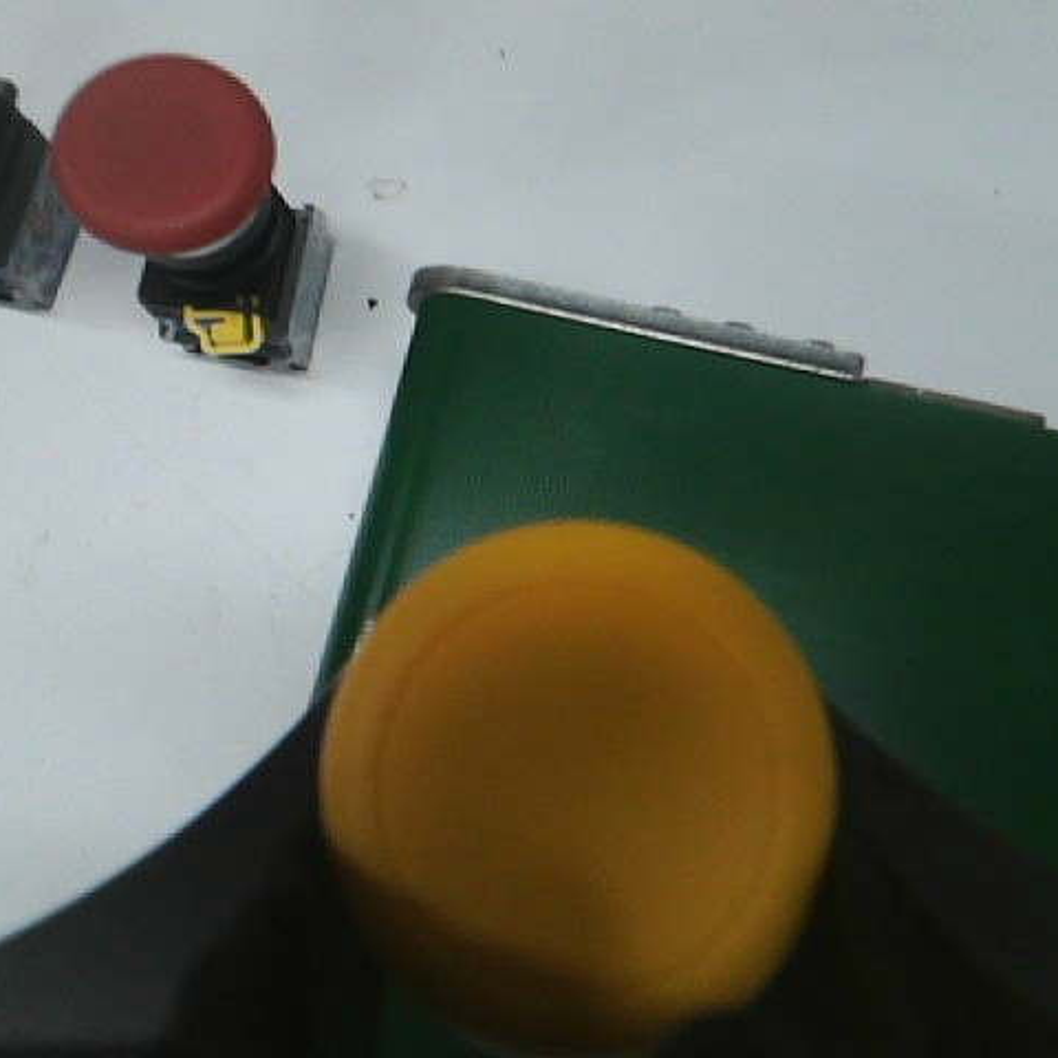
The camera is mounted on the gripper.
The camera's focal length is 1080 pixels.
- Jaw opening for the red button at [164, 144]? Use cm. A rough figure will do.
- Approximately 4 centimetres
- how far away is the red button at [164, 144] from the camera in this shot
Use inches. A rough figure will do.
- Approximately 7 inches
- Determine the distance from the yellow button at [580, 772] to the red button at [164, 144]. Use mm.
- Approximately 148 millimetres
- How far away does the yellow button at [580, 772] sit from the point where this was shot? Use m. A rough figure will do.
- Approximately 0.09 metres
